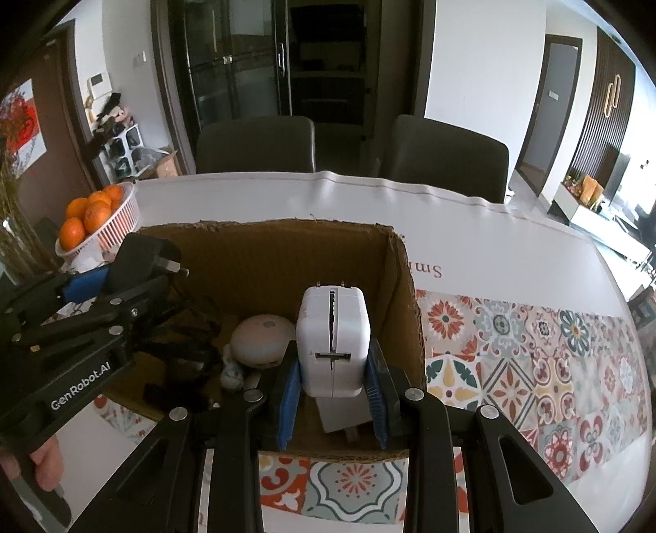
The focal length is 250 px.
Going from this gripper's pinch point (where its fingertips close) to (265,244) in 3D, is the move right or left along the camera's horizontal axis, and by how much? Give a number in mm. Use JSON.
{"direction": "left", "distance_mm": 53}

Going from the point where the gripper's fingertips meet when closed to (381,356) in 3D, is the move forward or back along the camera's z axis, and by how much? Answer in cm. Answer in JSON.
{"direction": "back", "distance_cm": 2.9}

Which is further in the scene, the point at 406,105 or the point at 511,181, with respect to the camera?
the point at 511,181

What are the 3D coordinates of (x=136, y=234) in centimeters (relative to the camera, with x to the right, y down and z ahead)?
(-13.1, -3.2, 13.1)

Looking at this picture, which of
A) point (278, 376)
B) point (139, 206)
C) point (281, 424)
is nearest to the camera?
point (281, 424)

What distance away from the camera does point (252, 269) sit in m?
0.218

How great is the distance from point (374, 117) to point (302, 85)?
637 millimetres

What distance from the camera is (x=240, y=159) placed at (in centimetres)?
57.3

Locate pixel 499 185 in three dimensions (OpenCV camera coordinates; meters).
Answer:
(0.487, -0.279, 0.575)

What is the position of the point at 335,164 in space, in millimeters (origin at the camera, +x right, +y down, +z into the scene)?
(33, -985, 1955)

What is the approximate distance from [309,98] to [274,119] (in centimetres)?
137.5

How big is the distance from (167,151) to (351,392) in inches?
75.52

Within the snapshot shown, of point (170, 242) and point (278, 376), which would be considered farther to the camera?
point (170, 242)

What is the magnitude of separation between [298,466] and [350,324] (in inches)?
7.66

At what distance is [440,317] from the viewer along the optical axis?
302 millimetres

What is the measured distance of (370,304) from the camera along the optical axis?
242 mm

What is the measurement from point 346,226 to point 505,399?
0.273 metres

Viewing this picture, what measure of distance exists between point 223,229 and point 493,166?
2.373ft

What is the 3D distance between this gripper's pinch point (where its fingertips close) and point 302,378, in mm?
29

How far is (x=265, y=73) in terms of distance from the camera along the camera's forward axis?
1011 mm

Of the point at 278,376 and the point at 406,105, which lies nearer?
the point at 278,376

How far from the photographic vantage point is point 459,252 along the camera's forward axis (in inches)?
14.89

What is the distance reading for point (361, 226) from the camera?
0.581ft

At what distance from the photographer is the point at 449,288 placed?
332 millimetres

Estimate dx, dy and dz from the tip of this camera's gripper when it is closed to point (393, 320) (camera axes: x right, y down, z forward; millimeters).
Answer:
(43, -10, 45)

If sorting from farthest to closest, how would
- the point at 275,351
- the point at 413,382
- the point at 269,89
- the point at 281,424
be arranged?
the point at 269,89
the point at 275,351
the point at 413,382
the point at 281,424

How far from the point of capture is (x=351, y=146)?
213.4 centimetres
